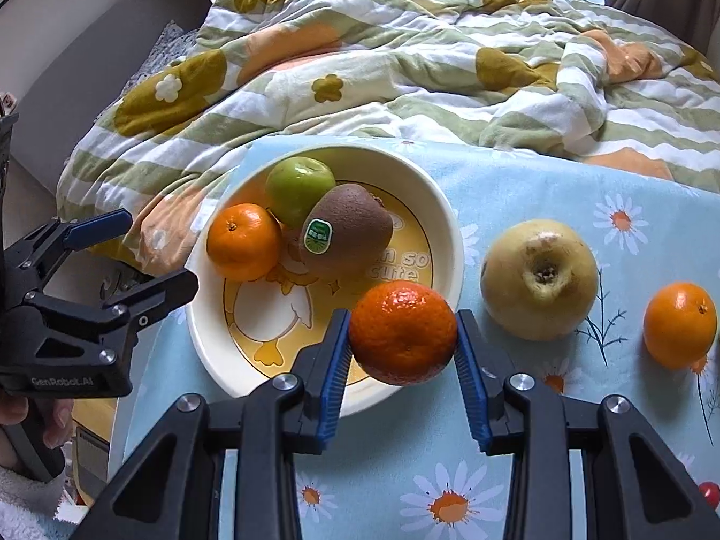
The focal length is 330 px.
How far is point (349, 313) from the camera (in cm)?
11.1
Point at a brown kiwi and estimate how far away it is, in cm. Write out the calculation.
Pixel: (346, 232)
Edges: (311, 272), (376, 198)
Size in pixels = sqrt((376 - 311)^2 + (272 - 198)^2) = 98 px
Real size: about 6.2 cm
Distance = focal length * real size / size in pixels = 330 * 6.2 / 98 = 20.9 cm
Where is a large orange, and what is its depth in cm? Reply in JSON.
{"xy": [403, 336], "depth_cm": 9.6}
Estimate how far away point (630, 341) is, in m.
0.178
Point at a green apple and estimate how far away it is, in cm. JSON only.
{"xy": [296, 184], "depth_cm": 21.3}
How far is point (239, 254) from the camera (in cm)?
20.0
